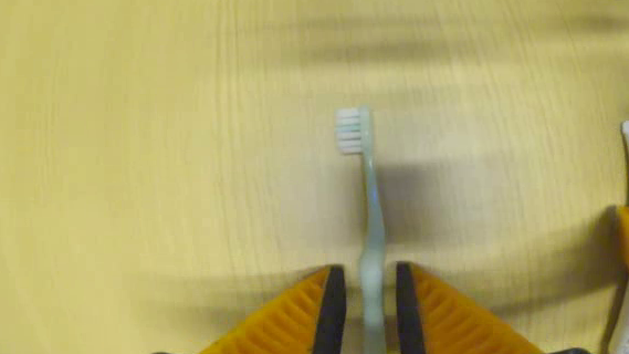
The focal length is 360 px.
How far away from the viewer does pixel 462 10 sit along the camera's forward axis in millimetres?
139

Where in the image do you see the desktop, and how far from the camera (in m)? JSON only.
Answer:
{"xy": [125, 121], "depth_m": 0.164}

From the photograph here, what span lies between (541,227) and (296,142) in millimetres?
119

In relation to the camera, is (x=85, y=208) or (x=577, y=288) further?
(x=85, y=208)

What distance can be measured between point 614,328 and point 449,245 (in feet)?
0.423

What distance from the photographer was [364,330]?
0.470ft

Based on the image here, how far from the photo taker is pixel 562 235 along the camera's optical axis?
0.441 feet

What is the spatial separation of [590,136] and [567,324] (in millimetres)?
112

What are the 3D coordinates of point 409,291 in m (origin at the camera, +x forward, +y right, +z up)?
(0.123, 0.034, -0.049)

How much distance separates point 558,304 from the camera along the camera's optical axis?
135 mm

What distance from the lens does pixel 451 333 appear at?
94 mm

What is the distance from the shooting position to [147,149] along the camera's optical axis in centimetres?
16.2

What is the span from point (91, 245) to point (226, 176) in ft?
0.329

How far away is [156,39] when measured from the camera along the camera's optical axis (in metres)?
0.161

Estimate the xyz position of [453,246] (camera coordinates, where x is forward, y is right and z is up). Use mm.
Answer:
(142, 58, -35)

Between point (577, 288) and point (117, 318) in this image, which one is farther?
point (117, 318)

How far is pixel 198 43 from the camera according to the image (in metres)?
0.158
